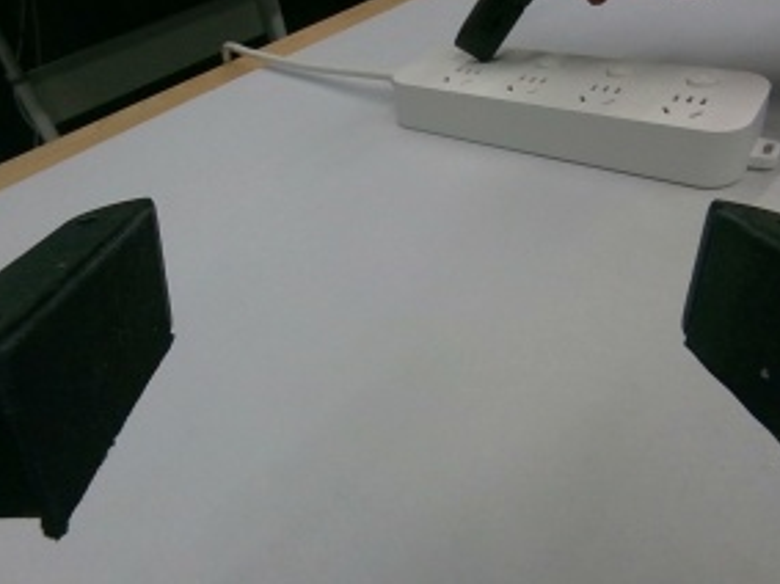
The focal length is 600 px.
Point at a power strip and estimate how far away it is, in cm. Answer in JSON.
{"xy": [632, 117], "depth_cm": 29.2}
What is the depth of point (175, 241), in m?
0.331
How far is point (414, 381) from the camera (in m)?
0.228
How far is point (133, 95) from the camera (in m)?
1.771
